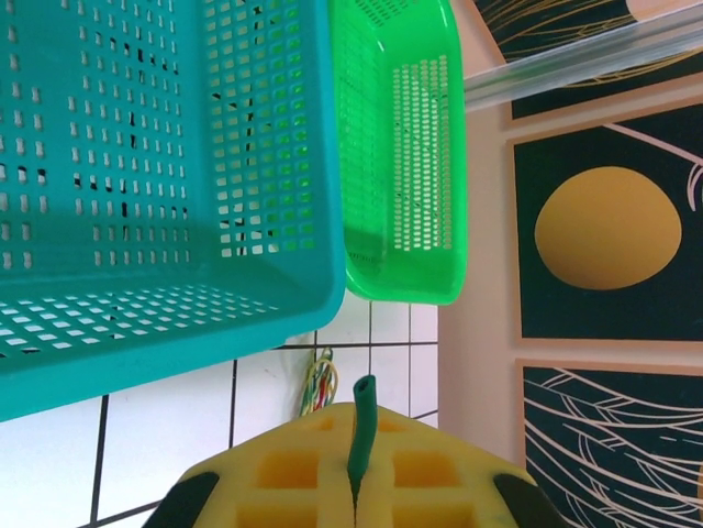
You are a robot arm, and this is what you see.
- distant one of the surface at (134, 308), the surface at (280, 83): The surface at (280, 83)
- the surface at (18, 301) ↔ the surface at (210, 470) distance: 21.2 cm
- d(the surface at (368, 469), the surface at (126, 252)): 26.0 cm
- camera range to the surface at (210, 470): 6.5 cm
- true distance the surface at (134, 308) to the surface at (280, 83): 17.9 cm
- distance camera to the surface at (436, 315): 66.7 cm
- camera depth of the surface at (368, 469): 6.5 cm
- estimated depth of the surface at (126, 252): 27.7 cm
